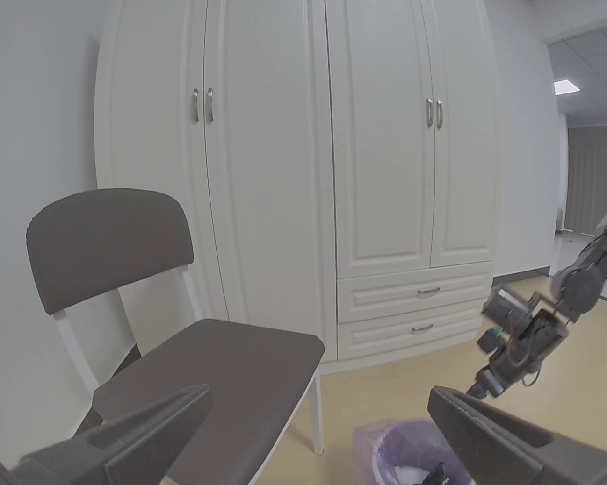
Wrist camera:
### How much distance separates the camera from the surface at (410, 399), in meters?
0.748

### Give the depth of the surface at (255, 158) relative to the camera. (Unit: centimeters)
74.0

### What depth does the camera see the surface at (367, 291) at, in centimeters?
87.9

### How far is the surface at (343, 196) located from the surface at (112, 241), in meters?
0.663

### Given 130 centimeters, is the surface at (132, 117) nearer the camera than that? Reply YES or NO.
YES

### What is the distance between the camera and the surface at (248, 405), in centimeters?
32.4

